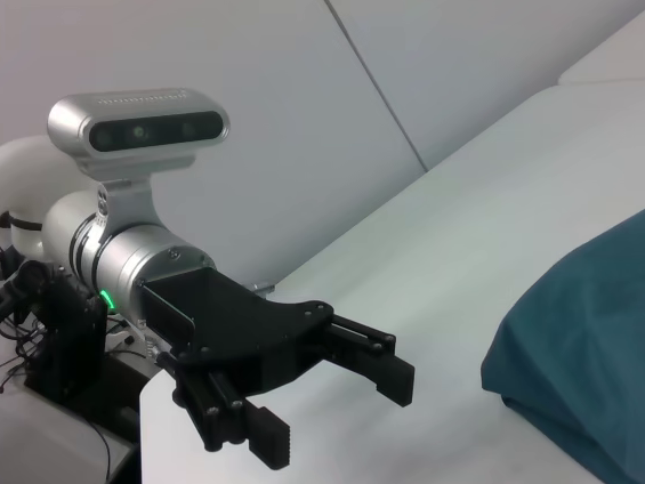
What distance is the surface at (529, 272) from the camera at? Give it in millimetres. Roughly is fine. Number only. 489
Given 1000 mm, is the surface at (565, 129) nearer the camera than that? (Y/N) Y
Relative to the camera, is the surface at (446, 231) farther off than the surface at (45, 451)? (Y/N) N
